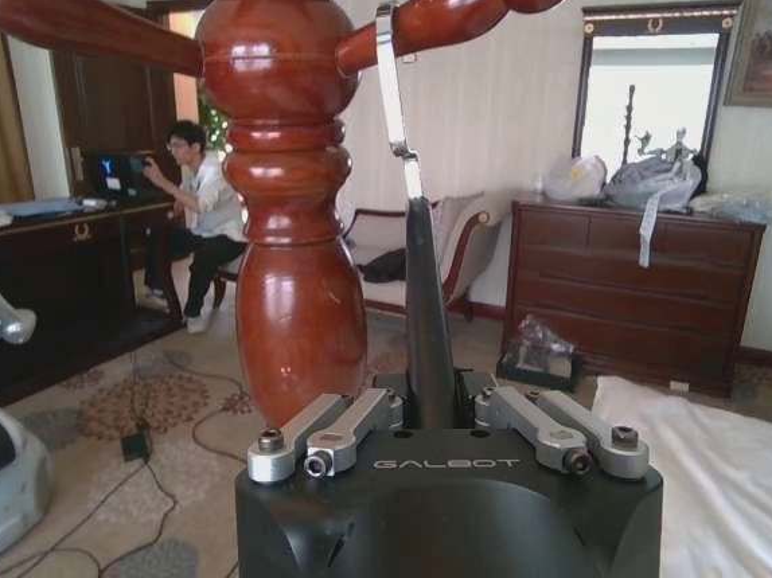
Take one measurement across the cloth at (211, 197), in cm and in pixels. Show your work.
Actual size ≈ 47.9 cm
Endpoints: (203, 160), (220, 235)
Size in the image = √((220 - 203)² + (235 - 160)²) = 77 px
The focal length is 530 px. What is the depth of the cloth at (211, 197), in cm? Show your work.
Distance = focal length × actual size / size in the image = 530 × 47.9 / 77 = 329.7 cm
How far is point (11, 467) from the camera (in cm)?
161.1
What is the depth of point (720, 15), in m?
2.63
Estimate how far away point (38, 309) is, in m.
2.53
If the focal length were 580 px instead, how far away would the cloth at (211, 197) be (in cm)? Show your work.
Distance = focal length × actual size / size in the image = 580 × 47.9 / 77 = 360.8 cm
